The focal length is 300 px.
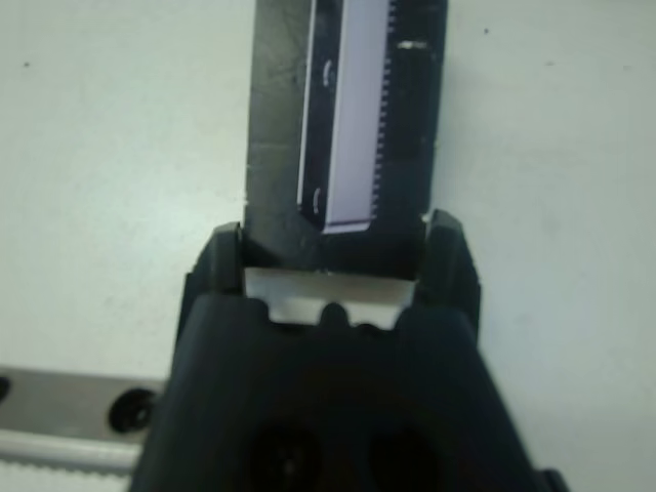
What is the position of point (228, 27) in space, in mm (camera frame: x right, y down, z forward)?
(-39, -105, 144)

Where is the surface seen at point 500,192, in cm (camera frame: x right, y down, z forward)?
(7.3, -2.1, 11.6)

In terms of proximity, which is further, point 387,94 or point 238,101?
point 238,101

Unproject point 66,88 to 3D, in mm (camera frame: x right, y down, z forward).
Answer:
(-116, -75, 141)

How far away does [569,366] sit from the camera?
100 millimetres

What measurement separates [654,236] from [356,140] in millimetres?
120

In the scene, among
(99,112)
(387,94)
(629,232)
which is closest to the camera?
(387,94)

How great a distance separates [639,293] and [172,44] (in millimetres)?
218

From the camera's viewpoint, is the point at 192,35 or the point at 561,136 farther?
the point at 192,35

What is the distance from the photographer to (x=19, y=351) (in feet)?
0.36

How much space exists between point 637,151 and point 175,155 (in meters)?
0.19

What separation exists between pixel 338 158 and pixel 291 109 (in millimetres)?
22

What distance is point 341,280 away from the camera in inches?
4.18

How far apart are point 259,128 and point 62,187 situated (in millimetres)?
96

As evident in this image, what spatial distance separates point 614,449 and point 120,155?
0.696 feet

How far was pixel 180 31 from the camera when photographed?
0.14 m

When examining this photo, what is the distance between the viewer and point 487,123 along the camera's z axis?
0.404 feet

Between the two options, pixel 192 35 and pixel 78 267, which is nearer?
pixel 78 267

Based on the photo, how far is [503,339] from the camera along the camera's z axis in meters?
0.10

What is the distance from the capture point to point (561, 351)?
101 mm

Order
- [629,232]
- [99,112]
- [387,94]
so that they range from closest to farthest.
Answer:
1. [387,94]
2. [629,232]
3. [99,112]

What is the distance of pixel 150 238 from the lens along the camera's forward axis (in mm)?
120

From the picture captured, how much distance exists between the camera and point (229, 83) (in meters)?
0.14
